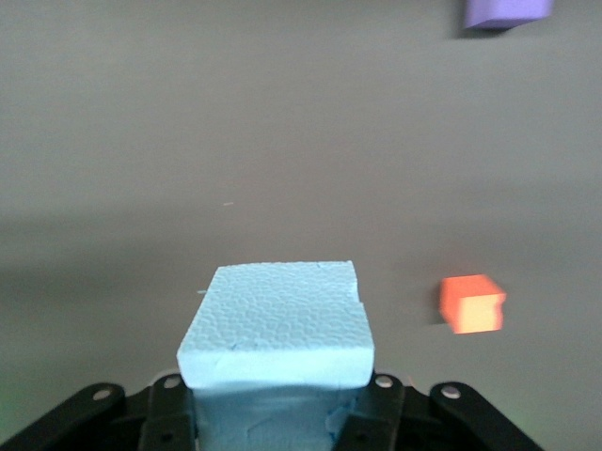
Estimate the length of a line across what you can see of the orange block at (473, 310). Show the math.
Actual size ≈ 8.5 cm
Edge pixels: (470, 275), (475, 332)
Size in the image = √((475 − 470)² + (332 − 275)²) = 57 px
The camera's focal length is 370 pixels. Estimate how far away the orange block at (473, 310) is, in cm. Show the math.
Depth = focal length × actual size / size in the image = 370 × 8.5 / 57 = 55.2 cm
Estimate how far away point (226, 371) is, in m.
0.103
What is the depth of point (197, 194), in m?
0.510
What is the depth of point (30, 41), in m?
0.439
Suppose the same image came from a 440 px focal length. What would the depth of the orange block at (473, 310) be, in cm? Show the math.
Depth = focal length × actual size / size in the image = 440 × 8.5 / 57 = 65.6 cm
